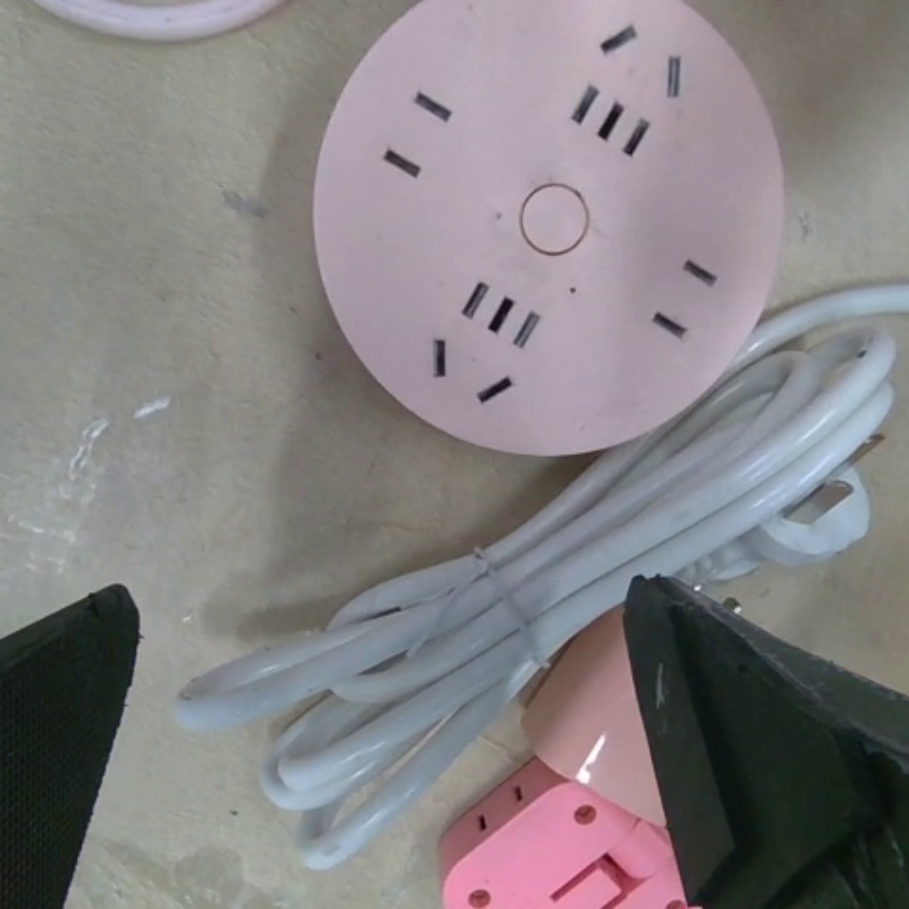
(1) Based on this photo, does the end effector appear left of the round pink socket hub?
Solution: Yes
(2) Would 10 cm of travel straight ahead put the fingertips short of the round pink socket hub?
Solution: No
